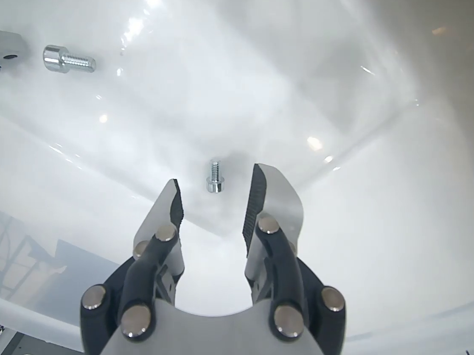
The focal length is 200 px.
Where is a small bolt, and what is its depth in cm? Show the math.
Location: (214, 180)
Edges: (215, 160), (215, 193)
Size in the image = 193 - 160 = 33 px
Real size ≈ 2.5 cm
Depth = focal length * real size / size in the image = 200 * 2.5 / 33 = 15.2 cm
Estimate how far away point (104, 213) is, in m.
0.186
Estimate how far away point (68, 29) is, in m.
0.098
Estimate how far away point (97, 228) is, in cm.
20.0
